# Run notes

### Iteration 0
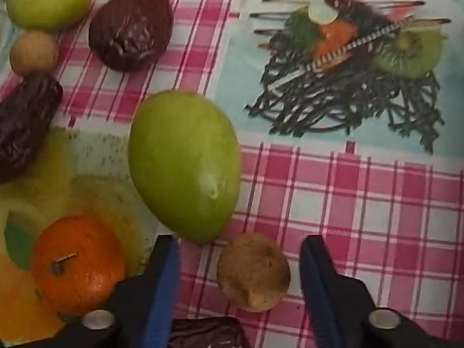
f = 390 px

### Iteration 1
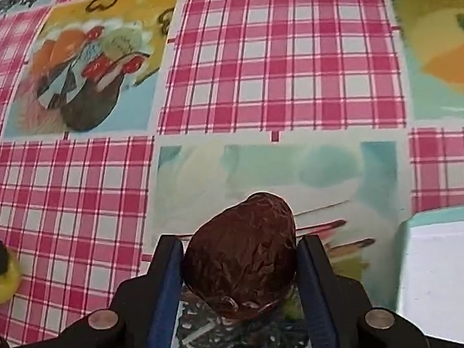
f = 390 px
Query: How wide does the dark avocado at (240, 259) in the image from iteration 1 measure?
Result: 1.5 in
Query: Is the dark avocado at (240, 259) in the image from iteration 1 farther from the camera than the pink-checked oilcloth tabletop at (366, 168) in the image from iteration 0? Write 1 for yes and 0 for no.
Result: 0
